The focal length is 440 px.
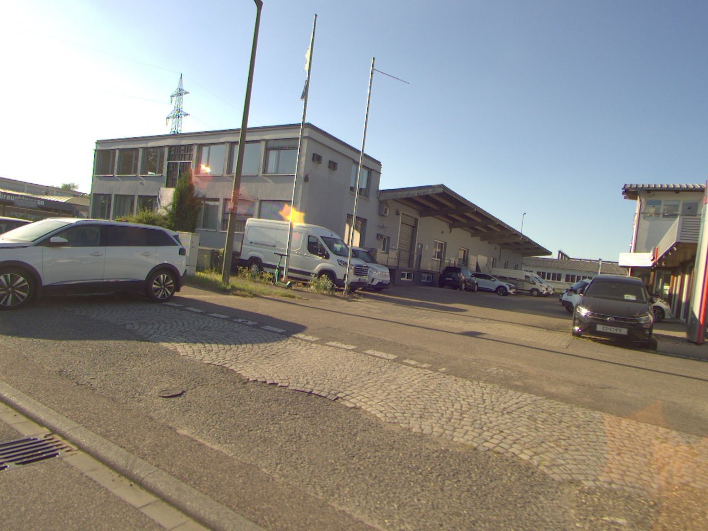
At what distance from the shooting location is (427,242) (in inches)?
1457

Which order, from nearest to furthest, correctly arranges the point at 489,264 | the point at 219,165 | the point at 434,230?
the point at 219,165 → the point at 434,230 → the point at 489,264

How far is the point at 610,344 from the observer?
10.8m

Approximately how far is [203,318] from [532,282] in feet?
135

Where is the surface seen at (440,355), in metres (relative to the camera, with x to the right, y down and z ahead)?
(1.46, 1.47, 7.38)

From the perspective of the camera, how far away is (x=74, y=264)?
321 inches

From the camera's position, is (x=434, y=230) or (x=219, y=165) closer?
(x=219, y=165)

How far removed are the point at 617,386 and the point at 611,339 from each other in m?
4.44

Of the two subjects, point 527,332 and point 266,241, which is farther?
point 266,241

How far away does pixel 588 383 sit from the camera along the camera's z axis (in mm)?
6455

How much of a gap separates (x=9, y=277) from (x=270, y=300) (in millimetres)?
5991

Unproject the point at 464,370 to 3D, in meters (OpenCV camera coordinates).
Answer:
(1.66, 1.51, 6.53)

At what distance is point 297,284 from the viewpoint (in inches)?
680

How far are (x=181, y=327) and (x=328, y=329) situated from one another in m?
2.75

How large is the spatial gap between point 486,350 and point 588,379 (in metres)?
1.87

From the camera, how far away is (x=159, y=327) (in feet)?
24.2

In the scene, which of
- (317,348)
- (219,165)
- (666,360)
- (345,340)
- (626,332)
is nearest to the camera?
(317,348)

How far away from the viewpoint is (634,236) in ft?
95.8

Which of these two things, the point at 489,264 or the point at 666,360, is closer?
the point at 666,360

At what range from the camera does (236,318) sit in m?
8.84

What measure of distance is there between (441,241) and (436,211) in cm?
624

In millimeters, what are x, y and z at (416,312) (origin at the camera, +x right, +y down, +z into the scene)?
(1901, 1373, 13243)

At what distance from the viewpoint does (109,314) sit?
8.06m
